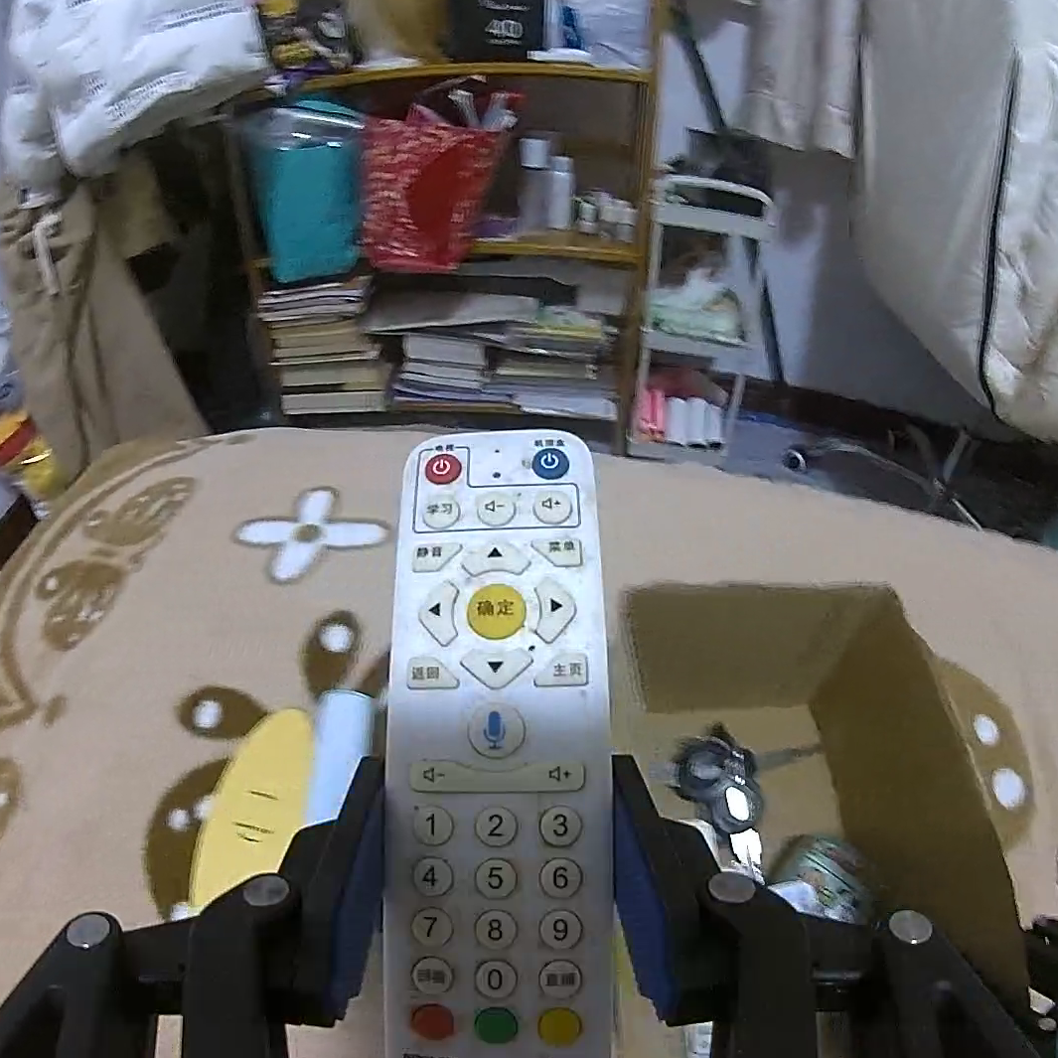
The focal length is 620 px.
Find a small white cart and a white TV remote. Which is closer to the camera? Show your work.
Small white cart: pixel (705, 296), depth ~ 92.6 cm
White TV remote: pixel (497, 664), depth ~ 11.0 cm
Compare the depths: 11.0 < 92.6
Closer: white TV remote
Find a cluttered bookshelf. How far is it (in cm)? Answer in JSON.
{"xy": [447, 266], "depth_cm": 85.1}
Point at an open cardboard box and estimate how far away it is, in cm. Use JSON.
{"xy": [894, 723], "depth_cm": 25.1}
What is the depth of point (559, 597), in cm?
11.3
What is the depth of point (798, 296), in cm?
110.5
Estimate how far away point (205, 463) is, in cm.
50.3
